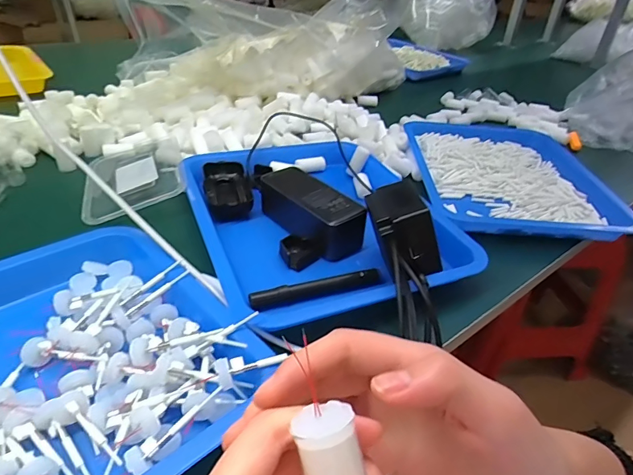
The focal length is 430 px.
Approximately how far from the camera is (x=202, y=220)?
17.93 inches

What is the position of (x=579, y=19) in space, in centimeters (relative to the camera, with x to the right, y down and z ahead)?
(137.6, -114.3, 219.7)

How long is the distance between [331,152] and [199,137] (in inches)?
7.55

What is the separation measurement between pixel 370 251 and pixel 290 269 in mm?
93

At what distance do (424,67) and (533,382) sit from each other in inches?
39.11

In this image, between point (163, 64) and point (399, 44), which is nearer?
point (163, 64)

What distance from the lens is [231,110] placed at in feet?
2.390

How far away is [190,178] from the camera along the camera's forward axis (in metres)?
0.517

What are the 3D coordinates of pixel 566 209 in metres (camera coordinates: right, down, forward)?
(0.335, -0.037, 0.563)

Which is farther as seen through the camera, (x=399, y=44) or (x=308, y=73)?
(x=399, y=44)

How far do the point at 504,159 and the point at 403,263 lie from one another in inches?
15.54

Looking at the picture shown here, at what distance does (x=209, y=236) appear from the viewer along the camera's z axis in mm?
432

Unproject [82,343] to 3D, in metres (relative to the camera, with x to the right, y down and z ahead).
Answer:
(-0.168, 0.076, 0.320)

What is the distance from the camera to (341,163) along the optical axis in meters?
0.622

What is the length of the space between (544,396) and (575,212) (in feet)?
3.228

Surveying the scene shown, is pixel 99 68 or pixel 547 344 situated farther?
pixel 547 344

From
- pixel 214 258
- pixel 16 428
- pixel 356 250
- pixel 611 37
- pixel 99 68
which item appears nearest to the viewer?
pixel 16 428

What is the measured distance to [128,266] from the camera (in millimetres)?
422

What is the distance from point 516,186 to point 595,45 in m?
1.025

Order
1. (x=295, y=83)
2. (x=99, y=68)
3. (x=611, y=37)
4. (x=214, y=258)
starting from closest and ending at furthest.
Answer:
1. (x=214, y=258)
2. (x=295, y=83)
3. (x=99, y=68)
4. (x=611, y=37)

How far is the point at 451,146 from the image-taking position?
0.691 metres

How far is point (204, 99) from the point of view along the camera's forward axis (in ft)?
2.325

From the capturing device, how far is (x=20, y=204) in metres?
0.522
